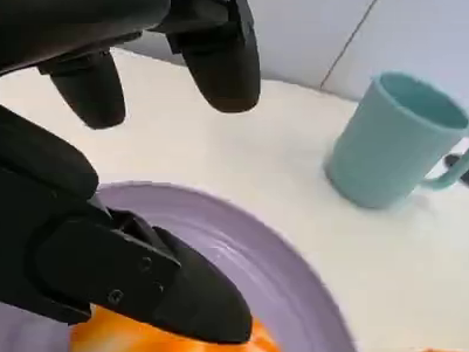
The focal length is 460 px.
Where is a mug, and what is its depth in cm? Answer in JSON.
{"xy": [406, 124], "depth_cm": 34.6}
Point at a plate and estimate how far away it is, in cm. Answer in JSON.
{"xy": [19, 349], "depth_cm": 21.7}
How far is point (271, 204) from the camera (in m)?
0.371
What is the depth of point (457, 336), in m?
0.323
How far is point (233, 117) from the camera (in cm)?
44.9
